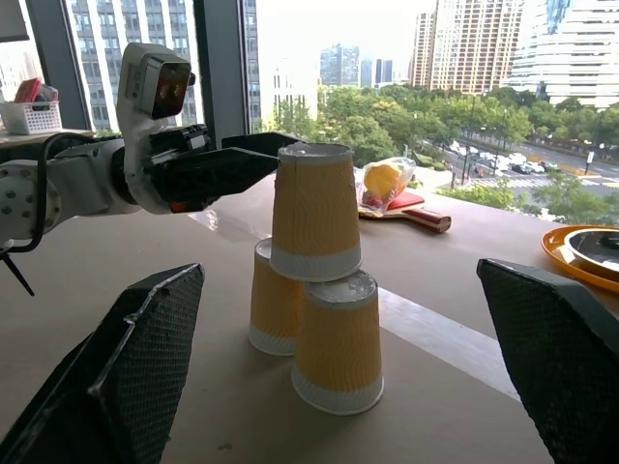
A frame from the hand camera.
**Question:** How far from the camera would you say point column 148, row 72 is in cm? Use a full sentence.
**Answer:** The distance from the camera to point column 148, row 72 is 26.2cm.

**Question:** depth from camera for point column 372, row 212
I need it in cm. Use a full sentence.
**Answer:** Measured from the camera, point column 372, row 212 is 62.7cm away.

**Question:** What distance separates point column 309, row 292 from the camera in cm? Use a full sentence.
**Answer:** The camera sees point column 309, row 292 at a depth of 25.7cm.

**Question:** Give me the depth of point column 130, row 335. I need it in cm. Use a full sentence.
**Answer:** The estimated depth of point column 130, row 335 from the camera is 6.5cm.

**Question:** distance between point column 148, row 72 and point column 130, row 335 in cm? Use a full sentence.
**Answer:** distance from point column 148, row 72 to point column 130, row 335 is roughly 24.8cm

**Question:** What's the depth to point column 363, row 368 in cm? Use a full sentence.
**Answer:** The photo places point column 363, row 368 at a depth of 25.8cm.

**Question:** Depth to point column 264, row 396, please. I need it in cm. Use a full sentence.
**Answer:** Looking through the camera, point column 264, row 396 is about 27.7cm away.

